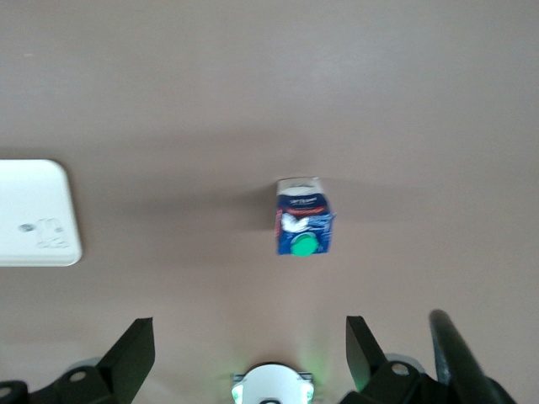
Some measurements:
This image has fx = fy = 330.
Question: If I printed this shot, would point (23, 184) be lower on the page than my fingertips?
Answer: No

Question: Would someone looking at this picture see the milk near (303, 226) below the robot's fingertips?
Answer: No

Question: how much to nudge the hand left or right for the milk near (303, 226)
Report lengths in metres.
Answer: Right 0.056 m

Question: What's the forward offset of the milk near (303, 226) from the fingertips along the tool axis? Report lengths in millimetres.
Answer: 269 mm

